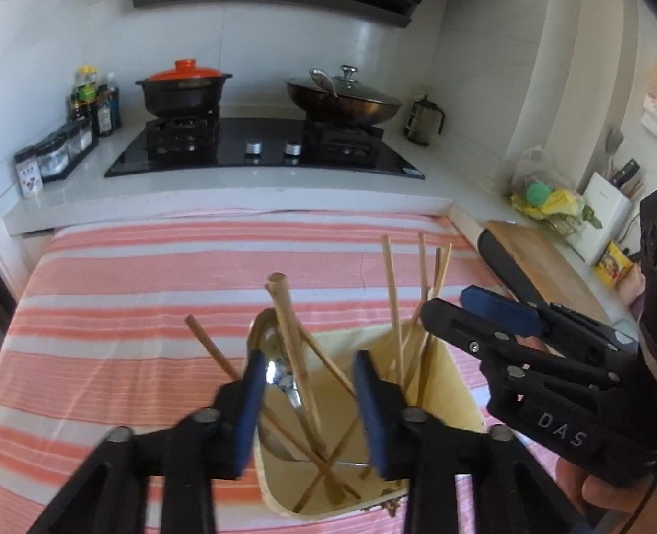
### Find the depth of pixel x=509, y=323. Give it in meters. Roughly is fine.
0.15 meters.

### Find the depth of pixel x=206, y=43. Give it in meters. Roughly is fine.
0.70 meters.

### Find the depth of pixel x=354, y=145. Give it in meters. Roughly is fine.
0.75 meters.

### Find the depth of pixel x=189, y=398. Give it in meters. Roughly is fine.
0.26 meters.

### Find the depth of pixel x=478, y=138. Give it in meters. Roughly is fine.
0.80 meters.

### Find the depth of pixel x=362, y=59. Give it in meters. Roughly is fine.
0.88 meters.

